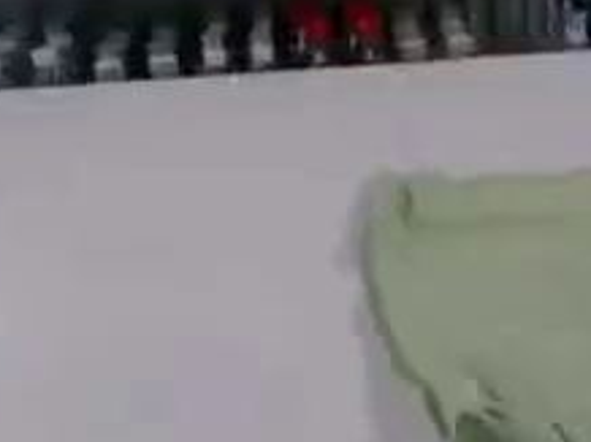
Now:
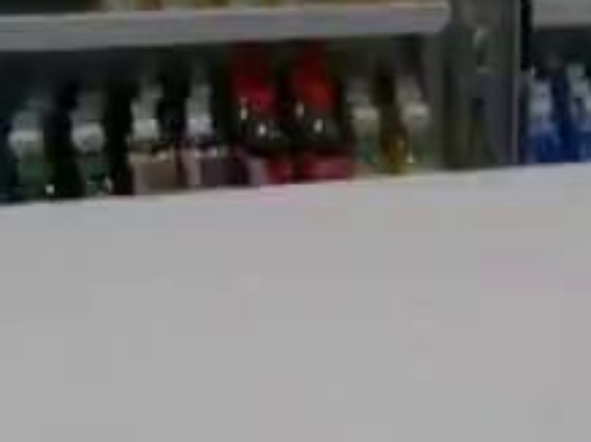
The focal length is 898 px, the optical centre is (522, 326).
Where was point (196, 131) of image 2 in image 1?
[258, 58]
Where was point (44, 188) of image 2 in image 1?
hidden
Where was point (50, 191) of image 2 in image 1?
hidden
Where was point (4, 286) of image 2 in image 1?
[121, 137]
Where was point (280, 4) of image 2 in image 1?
out of view
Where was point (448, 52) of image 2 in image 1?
out of view
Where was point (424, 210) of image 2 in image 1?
[453, 87]
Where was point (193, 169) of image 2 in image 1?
hidden
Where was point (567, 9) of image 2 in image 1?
out of view
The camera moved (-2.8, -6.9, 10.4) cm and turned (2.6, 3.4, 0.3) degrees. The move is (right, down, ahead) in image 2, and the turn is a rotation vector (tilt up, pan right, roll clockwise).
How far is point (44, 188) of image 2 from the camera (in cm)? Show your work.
Match in image 1: hidden, so can't triangulate
Depth by eye ≈ 114.8 cm
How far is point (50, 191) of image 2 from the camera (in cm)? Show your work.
Match in image 1: hidden, so can't triangulate
Depth by eye ≈ 115.4 cm
